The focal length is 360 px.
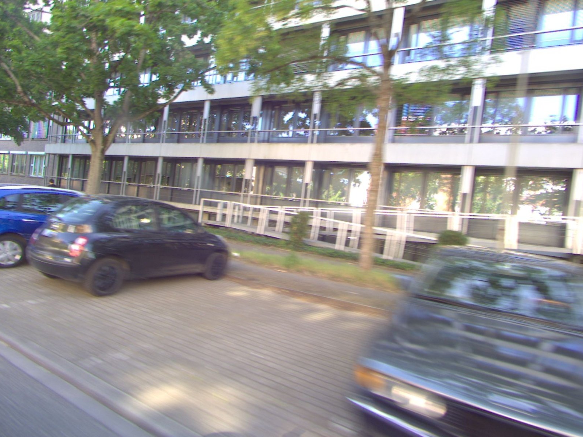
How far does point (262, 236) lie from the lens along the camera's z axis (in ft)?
52.2

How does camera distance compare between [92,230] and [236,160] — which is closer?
[92,230]

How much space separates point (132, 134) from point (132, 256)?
23.6 m

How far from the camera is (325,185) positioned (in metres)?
20.0

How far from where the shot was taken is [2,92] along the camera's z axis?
13.8 meters

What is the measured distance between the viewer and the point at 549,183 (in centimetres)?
1495

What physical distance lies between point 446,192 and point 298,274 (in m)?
10.9

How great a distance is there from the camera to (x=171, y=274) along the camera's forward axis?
6489 mm

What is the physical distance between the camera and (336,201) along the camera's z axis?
1944 cm

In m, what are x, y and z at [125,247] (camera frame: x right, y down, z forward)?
(-2.63, 0.45, 5.61)

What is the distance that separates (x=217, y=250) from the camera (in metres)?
7.55

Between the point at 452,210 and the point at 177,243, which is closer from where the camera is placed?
the point at 177,243

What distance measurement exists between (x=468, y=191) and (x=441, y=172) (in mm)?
2014

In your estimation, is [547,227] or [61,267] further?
[547,227]

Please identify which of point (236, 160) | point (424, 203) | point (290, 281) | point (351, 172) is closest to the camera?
point (290, 281)

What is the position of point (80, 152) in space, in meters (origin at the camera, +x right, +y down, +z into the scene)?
(-17.40, -5.25, 29.32)

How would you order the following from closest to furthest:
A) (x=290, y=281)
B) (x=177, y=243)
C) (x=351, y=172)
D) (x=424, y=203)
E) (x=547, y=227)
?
(x=177, y=243) < (x=290, y=281) < (x=547, y=227) < (x=424, y=203) < (x=351, y=172)

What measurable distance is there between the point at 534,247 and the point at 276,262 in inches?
410

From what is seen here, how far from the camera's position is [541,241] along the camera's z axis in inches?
588

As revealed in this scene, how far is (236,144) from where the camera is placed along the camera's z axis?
23.1 metres

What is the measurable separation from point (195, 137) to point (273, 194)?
25.0 feet

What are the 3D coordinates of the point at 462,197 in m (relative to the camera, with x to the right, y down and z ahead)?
(7.33, -0.88, 15.69)

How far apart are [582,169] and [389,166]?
291 inches
